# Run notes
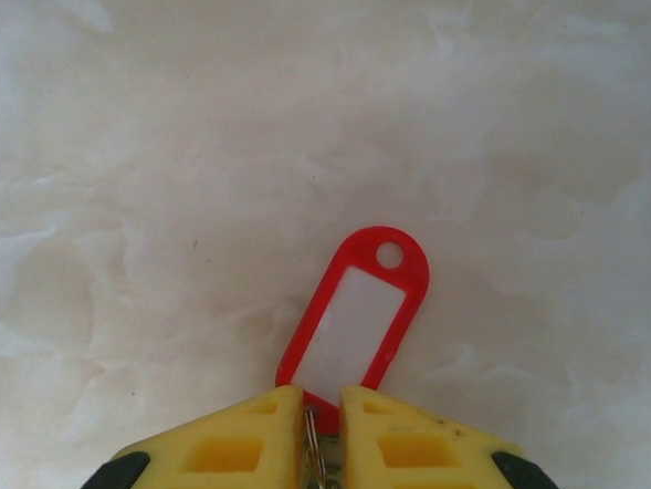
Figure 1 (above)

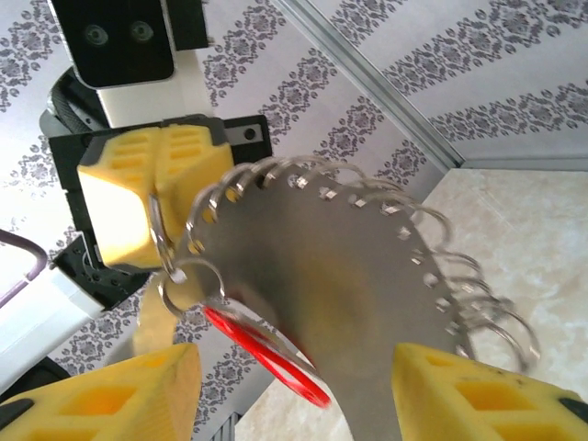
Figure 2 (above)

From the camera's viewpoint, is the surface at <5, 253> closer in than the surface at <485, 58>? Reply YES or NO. NO.
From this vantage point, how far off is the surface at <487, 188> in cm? 59.5 cm.
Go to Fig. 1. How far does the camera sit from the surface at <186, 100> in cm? 10.0 cm.
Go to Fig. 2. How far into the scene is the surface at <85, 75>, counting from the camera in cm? 15.3 cm.
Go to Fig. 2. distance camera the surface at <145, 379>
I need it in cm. 7.1 cm.
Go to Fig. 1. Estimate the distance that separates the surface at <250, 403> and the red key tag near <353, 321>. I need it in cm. 3.0 cm.
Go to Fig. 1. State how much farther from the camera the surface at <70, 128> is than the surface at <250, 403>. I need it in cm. 2.1 cm.
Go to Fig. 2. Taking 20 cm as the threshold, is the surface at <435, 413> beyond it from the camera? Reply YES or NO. NO.
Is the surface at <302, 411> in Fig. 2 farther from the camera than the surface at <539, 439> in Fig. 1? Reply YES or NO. YES.
